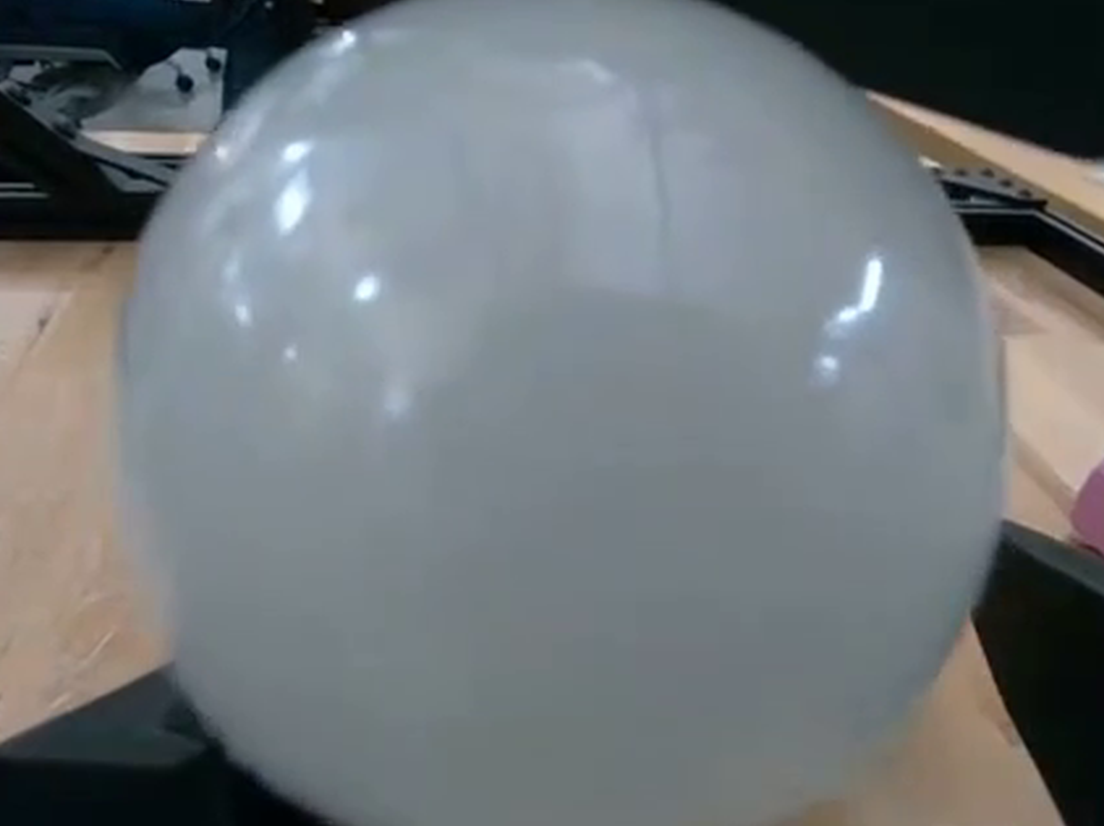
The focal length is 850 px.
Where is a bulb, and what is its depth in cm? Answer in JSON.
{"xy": [563, 406], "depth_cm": 5.2}
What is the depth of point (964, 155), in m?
0.652
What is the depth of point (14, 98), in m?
0.352
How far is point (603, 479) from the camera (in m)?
0.053
